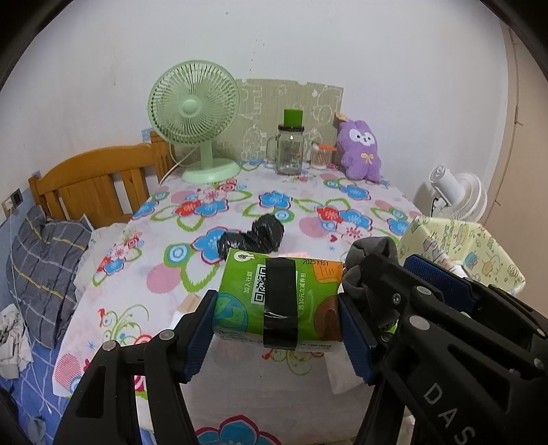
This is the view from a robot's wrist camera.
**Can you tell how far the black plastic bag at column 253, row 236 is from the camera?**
0.305 metres

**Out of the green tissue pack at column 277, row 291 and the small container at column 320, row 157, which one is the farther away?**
the small container

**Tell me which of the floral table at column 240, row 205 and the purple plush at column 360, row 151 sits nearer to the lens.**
the floral table

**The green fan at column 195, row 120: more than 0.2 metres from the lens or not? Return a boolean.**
true

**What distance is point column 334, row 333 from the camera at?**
0.098 metres

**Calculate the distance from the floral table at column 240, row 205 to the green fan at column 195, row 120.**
0.220 metres

